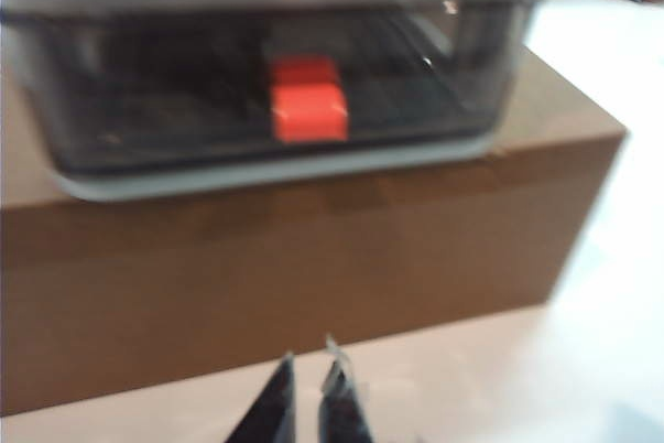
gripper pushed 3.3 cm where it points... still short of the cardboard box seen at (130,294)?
yep
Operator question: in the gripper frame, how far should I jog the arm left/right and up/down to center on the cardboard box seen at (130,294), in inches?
left 2.6 in, then down 1.2 in
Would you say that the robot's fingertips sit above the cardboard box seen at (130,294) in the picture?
nope
